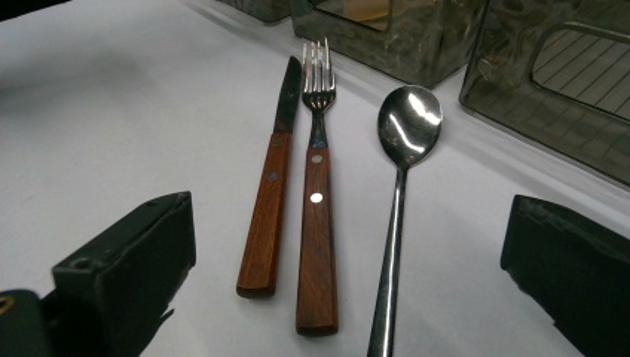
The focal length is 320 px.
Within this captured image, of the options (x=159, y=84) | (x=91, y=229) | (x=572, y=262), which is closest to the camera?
(x=572, y=262)

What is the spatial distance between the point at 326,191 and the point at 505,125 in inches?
4.38

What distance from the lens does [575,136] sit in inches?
6.15

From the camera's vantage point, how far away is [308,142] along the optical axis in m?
0.198

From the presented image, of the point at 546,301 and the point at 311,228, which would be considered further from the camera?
the point at 311,228

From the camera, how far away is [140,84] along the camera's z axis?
27.3 cm

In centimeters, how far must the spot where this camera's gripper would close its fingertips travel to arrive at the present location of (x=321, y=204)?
4.3

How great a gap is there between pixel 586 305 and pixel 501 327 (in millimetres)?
64

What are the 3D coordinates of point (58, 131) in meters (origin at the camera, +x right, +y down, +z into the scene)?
(-0.192, -0.035, 0.240)

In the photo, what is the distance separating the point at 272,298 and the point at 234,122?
0.417 ft

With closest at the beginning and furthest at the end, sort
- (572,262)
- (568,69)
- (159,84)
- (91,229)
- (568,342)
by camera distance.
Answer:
(572,262) → (568,342) → (568,69) → (91,229) → (159,84)

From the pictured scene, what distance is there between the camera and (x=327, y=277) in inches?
5.13

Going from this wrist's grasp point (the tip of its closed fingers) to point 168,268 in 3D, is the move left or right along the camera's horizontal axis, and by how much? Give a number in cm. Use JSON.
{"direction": "left", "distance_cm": 4.2}

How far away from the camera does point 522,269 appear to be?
0.078m

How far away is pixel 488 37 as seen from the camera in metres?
0.164

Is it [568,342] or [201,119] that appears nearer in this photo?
[568,342]

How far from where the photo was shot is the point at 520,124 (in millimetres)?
175

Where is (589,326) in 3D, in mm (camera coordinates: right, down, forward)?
(54, 29, 63)

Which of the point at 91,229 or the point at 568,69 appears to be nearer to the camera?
the point at 568,69

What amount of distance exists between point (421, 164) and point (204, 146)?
0.437 feet

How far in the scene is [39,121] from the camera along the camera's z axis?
25.4 cm

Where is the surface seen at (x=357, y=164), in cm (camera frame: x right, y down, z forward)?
(2.4, -0.8, 18.1)

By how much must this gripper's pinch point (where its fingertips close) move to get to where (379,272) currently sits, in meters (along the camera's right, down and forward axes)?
(0.019, 0.034, 0.026)

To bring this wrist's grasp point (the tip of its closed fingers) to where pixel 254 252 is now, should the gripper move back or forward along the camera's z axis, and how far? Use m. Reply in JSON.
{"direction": "forward", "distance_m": 0.027}

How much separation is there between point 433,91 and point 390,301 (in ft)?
0.480

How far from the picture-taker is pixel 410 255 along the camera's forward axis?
0.465 feet

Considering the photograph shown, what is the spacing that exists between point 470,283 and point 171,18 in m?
0.393
